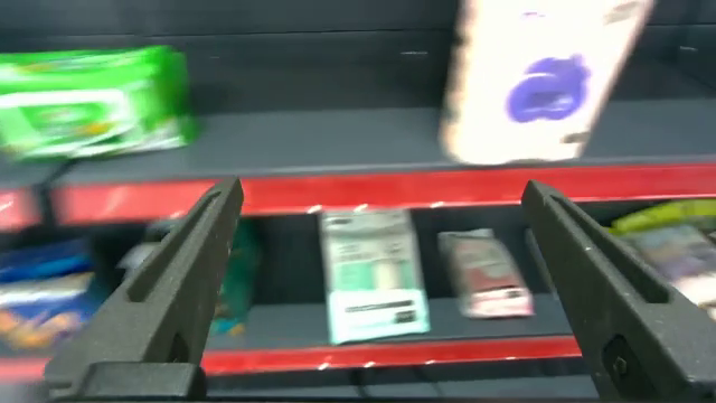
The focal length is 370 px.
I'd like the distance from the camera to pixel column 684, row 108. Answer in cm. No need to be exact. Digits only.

47

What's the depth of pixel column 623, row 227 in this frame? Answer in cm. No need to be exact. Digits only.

82

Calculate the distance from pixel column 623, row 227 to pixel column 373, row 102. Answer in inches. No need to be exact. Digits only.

27

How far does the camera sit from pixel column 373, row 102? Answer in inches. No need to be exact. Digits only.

20

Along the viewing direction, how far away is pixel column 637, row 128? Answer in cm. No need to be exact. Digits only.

43

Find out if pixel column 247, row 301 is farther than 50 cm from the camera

Yep.

